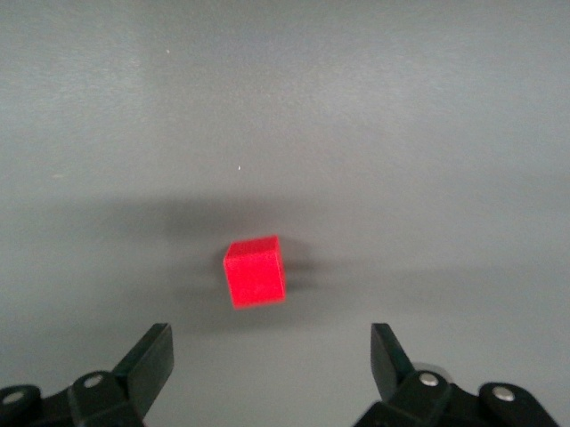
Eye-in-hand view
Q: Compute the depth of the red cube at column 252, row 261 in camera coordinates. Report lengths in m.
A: roughly 0.216 m
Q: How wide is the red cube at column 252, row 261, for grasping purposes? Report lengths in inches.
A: roughly 1.4 in
